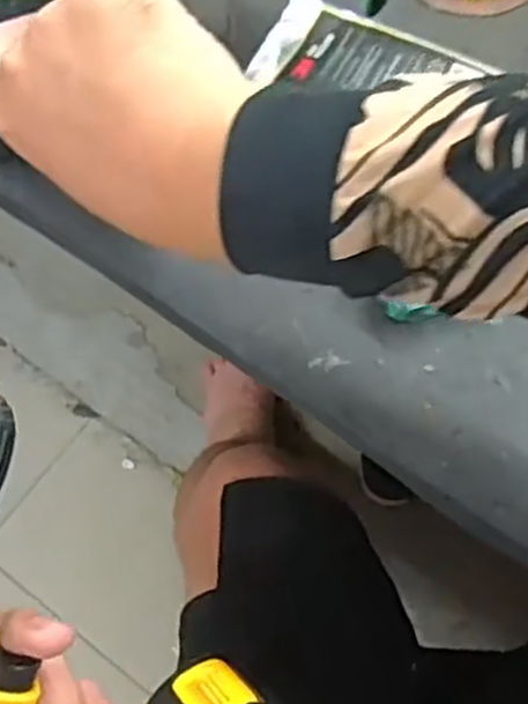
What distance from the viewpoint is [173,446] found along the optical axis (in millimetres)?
1176

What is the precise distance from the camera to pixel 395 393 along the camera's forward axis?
0.404 m

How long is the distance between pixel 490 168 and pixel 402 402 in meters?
0.173

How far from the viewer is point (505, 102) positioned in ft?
0.822

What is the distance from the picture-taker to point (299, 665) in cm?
52.5

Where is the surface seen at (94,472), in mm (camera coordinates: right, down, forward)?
(-237, 169, 1147)

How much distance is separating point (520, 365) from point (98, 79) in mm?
231

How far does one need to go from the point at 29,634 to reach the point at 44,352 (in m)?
0.937

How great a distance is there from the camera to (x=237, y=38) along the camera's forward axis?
46.2 centimetres

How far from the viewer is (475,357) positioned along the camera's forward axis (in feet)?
1.350

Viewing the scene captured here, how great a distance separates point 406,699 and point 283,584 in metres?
0.103

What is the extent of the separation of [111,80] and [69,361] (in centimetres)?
93.2

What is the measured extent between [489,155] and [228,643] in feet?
1.266

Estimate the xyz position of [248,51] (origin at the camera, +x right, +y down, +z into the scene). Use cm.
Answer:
(-1.0, -15.9, 46.4)

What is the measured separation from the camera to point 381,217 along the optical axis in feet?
0.864

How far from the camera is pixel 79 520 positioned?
3.656ft

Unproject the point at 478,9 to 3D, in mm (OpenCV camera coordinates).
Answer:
(116, -185, 483)

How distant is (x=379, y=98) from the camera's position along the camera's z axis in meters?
0.268
